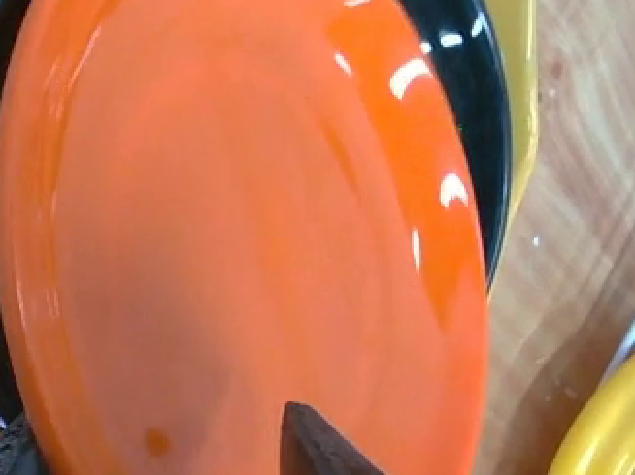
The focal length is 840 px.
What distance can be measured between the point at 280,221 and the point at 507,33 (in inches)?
3.94

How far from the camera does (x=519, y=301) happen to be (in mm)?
316

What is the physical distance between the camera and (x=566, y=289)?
33.0cm

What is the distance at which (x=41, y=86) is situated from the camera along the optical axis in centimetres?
12.9

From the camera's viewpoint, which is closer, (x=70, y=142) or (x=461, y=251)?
(x=70, y=142)

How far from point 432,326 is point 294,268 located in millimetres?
43

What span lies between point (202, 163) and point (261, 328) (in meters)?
0.034

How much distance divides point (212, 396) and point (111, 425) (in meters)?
0.024

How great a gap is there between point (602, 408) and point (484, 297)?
11.5 cm

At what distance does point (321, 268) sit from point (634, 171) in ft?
0.656

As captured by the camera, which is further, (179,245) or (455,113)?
(455,113)

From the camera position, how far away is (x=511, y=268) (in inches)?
12.20

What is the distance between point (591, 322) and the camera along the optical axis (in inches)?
13.51

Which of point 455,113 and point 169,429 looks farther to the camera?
point 455,113

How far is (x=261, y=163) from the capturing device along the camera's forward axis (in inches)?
6.73

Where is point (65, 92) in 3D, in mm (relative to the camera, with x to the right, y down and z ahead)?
(-41, -24, 134)

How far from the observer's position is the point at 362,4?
186 mm

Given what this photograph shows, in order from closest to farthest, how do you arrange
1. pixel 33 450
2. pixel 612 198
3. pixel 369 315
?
pixel 33 450
pixel 369 315
pixel 612 198

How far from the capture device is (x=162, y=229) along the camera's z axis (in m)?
0.153

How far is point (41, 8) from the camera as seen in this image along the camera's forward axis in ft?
0.426

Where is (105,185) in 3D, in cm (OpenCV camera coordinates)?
(-3.7, -0.9, 14.4)

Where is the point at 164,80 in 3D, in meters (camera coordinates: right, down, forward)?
(-0.029, -0.029, 0.155)

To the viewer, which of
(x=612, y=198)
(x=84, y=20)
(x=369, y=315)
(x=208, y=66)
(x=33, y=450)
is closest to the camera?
(x=33, y=450)
